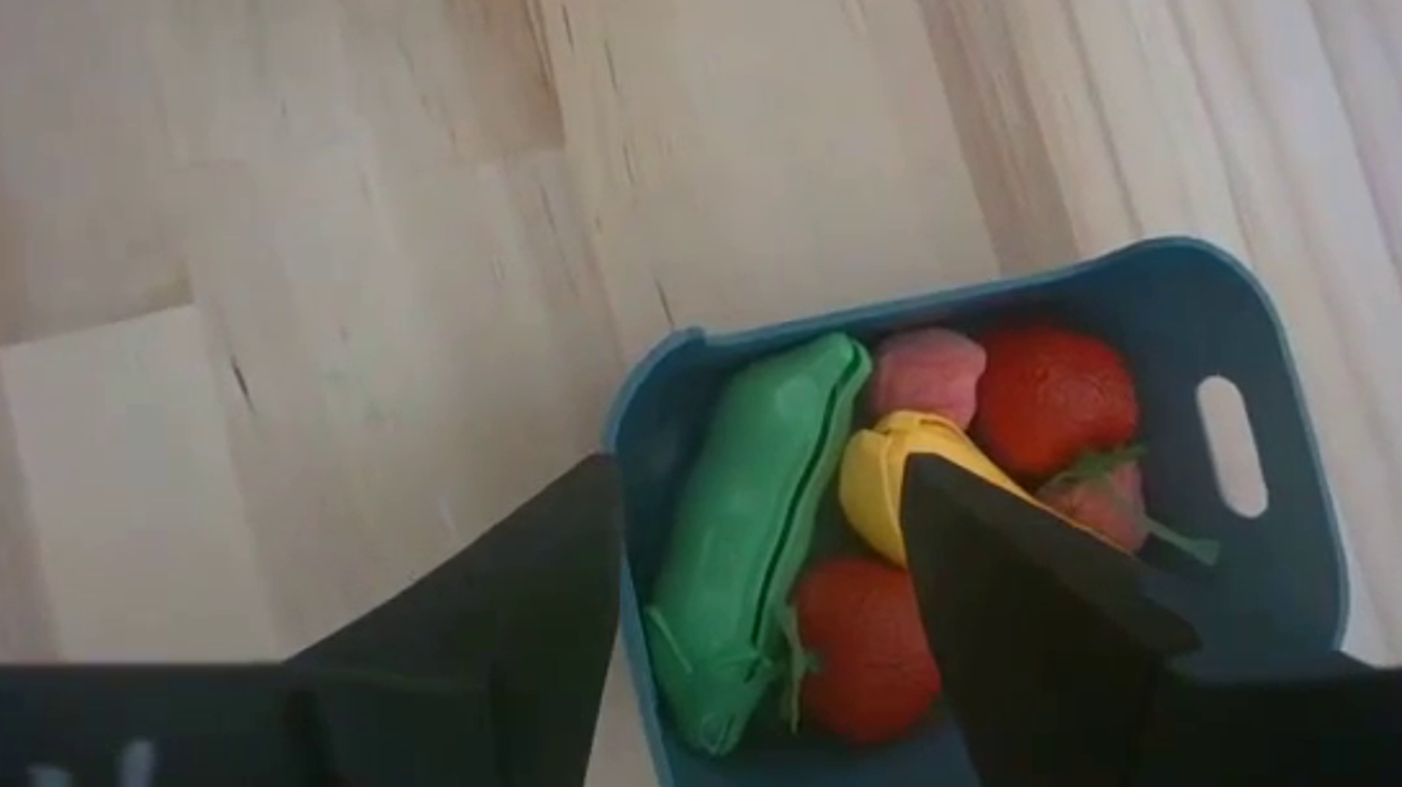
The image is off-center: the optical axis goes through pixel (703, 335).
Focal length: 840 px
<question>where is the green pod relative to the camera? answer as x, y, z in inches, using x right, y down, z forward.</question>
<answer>(0.6, 1.1, 7.0)</answer>
